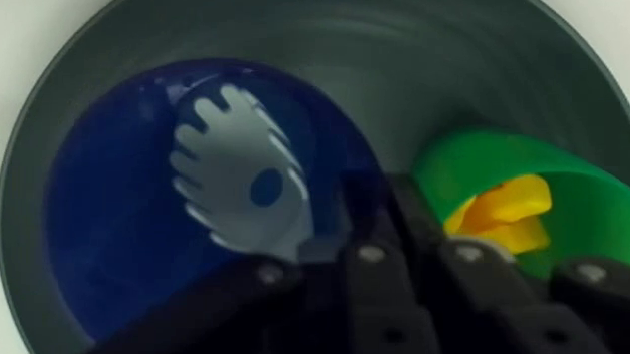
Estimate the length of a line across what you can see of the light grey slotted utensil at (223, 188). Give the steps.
True size ≈ 3.0 cm
Endpoints: (185, 208), (292, 154)
Size in pixels = √((292 - 185)² + (208 - 154)²) = 120 px
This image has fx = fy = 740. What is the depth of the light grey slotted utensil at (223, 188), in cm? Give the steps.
Distance from the camera = focal length × true size / size in pixels = 740 × 3.0 / 120 = 18.5 cm
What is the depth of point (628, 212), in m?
0.225
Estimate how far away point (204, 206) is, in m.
0.177
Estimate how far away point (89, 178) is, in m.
0.179
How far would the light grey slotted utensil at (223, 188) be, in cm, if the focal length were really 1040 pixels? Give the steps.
Distance from the camera = focal length × true size / size in pixels = 1040 × 3.0 / 120 = 26.0 cm
